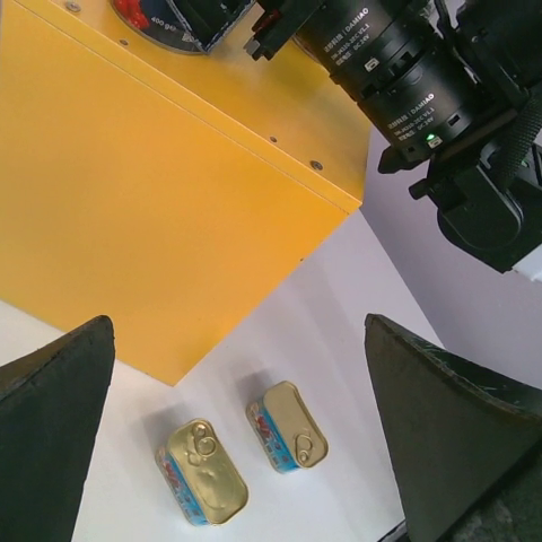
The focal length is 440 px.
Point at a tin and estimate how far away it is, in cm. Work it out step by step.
Pixel: (208, 486)
Edge pixels: (175, 431), (227, 521)
Apparent size = sqrt((227 - 175)^2 + (521 - 431)^2) = 104 px
True size ≈ 10.0 cm
Distance from the camera = focal length * true size / apparent size = 440 * 10.0 / 104 = 42.3 cm
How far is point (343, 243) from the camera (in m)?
0.849
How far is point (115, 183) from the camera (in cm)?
31.8
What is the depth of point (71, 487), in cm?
11.4
